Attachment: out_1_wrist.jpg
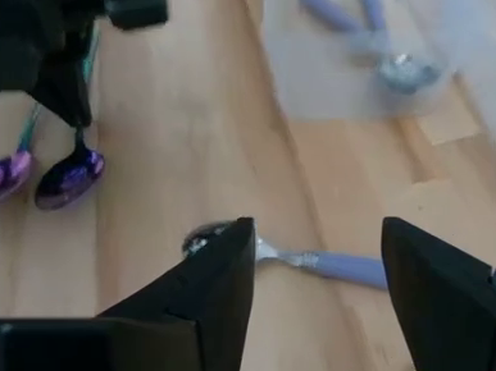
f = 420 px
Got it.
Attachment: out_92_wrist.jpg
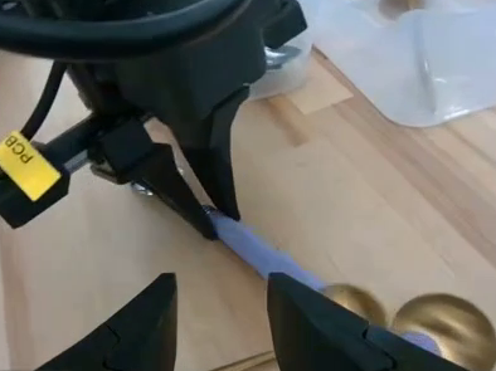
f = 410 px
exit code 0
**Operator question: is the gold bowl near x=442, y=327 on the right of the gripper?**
Yes

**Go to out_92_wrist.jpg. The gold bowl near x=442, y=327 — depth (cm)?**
18.1

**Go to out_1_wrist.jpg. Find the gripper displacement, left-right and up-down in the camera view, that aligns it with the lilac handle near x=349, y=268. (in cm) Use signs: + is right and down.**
[+2.7, +8.8]

